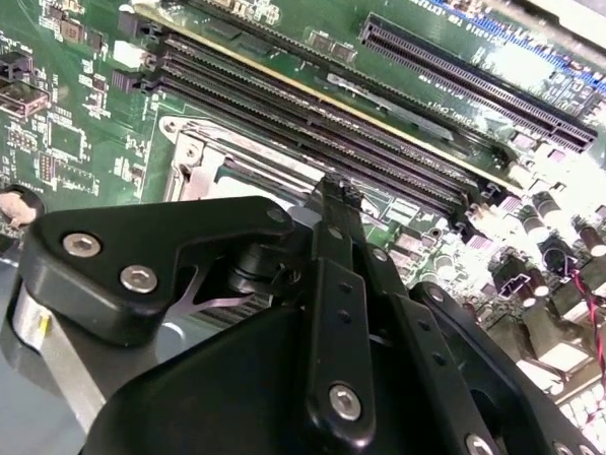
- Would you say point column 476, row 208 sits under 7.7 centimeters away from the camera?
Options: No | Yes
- No
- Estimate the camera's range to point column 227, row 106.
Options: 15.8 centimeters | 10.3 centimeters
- 15.8 centimeters
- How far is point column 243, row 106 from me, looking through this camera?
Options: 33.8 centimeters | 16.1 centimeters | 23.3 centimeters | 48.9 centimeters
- 16.1 centimeters
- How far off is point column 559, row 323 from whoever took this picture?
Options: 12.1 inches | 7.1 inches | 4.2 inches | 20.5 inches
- 7.1 inches
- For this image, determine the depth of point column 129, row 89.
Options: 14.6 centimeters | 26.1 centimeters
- 14.6 centimeters
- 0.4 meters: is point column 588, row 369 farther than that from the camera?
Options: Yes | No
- No
